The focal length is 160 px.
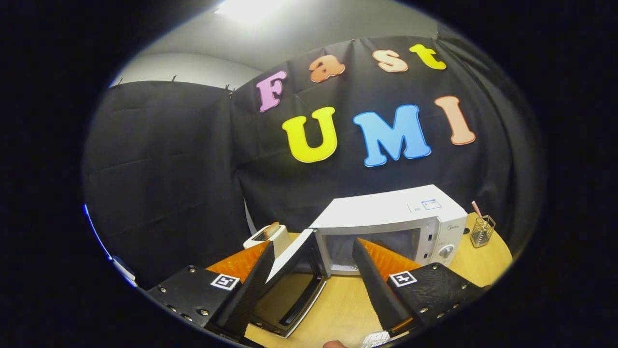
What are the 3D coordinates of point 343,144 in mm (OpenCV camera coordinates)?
(151, -208, 769)

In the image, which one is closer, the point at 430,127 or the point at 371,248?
the point at 371,248

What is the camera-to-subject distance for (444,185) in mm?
576

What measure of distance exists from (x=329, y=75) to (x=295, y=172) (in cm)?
71.1

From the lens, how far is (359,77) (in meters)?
0.66

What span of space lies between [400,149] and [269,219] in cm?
93.7

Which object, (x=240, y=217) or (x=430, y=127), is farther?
(x=240, y=217)

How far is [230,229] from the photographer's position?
0.89 m

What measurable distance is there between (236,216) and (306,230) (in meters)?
0.76

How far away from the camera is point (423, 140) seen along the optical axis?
59.7cm

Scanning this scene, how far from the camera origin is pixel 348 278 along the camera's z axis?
1.284ft

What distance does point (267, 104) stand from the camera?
3.063ft

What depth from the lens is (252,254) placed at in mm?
111

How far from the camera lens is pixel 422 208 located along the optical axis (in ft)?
1.07

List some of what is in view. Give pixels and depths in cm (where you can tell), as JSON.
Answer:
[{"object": "white microwave", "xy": [386, 212], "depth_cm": 37.1}, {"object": "wire holder", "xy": [483, 231]}, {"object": "wooden table", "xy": [338, 309]}, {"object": "white toaster", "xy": [268, 237], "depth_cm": 54.5}]

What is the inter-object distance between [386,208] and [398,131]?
0.48 meters

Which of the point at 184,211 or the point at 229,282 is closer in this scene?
the point at 229,282

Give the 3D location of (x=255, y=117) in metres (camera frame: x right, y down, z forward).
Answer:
(-0.404, -0.506, 0.983)
